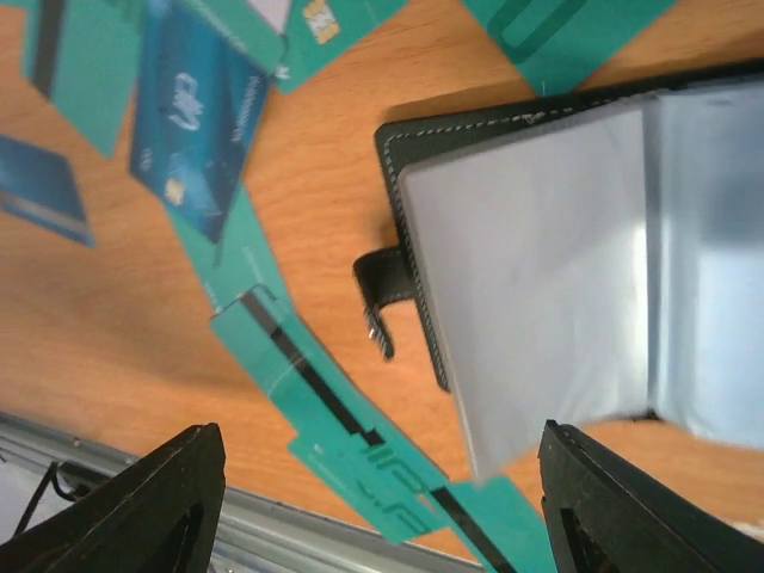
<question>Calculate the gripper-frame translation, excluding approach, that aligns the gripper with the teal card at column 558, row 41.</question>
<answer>right: 4.2 centimetres; up: 7.6 centimetres</answer>
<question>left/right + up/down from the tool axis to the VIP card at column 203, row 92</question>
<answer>left: 6.4 centimetres; up: 6.1 centimetres</answer>
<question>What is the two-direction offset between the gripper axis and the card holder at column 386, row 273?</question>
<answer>right: 0.1 centimetres; up: 0.6 centimetres</answer>
